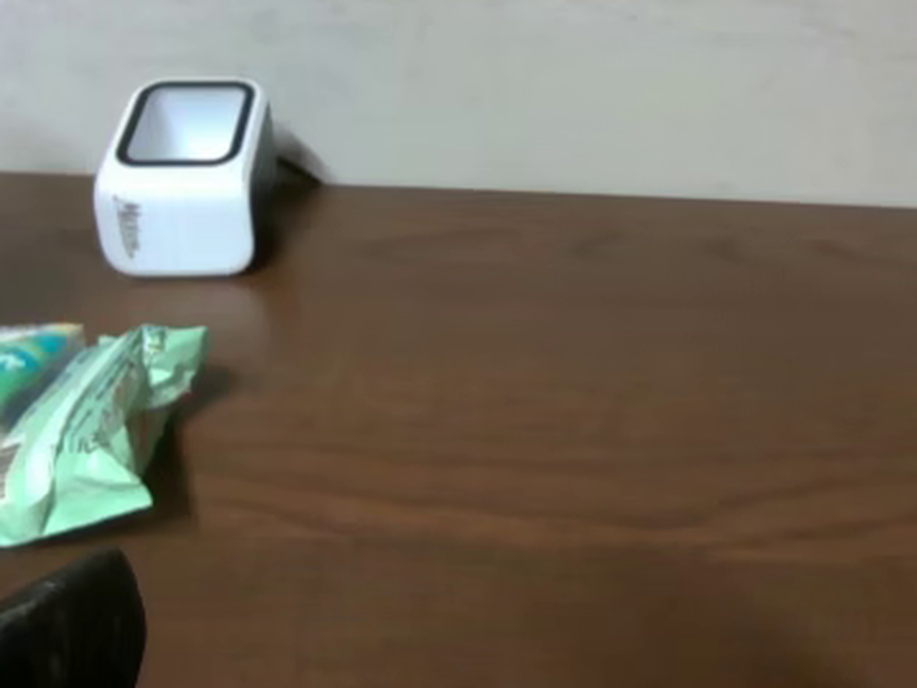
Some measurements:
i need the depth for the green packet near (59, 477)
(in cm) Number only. 29.8
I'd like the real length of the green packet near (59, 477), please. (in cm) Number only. 10.6
